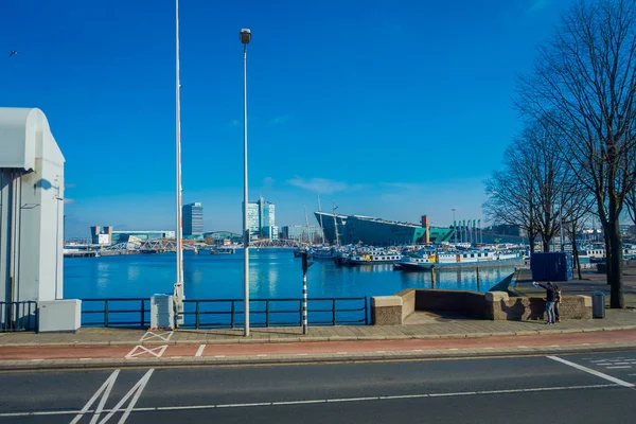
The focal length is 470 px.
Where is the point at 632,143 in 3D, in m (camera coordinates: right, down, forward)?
(13.14, -2.86, 19.73)

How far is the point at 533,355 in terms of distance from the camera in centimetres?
1315

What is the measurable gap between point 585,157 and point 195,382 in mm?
19593

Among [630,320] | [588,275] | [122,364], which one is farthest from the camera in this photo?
[588,275]

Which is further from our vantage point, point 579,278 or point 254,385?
point 579,278

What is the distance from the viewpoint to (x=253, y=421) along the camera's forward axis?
7863mm

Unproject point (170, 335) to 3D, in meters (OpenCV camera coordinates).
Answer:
(-4.75, 3.97, 15.16)

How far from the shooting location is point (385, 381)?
1046 centimetres

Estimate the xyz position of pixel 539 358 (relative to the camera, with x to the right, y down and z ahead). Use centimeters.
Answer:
(596, 396, 1274)

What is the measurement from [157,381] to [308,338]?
544 centimetres

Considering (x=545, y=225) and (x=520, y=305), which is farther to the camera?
(x=545, y=225)

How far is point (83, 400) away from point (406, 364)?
293 inches

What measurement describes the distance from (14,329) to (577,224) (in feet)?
157

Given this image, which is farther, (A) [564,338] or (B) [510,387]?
(A) [564,338]

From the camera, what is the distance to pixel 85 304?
1718 inches

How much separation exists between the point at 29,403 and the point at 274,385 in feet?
15.2

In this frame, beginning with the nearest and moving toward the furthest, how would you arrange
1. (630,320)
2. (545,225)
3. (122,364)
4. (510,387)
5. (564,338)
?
(510,387), (122,364), (564,338), (630,320), (545,225)

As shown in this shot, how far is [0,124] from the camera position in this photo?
1509 centimetres

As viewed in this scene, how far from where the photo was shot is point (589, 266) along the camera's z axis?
64.7 metres

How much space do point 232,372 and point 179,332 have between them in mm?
5137

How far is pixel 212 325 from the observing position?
17.2 metres

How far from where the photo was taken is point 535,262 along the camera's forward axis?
32.8m

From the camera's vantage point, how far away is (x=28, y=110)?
15586 mm
